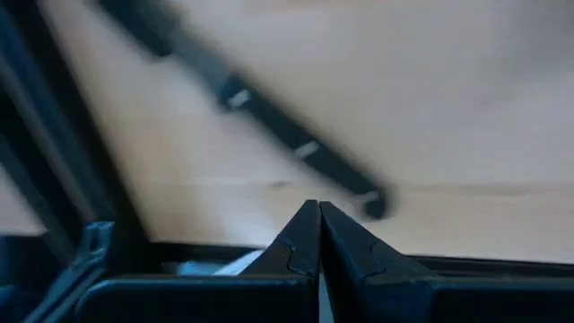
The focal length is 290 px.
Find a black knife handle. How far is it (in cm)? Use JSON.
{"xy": [239, 97], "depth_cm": 15.0}
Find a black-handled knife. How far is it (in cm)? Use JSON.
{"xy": [142, 16], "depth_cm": 14.0}
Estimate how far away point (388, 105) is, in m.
0.13
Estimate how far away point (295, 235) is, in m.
0.07
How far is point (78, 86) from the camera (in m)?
0.17
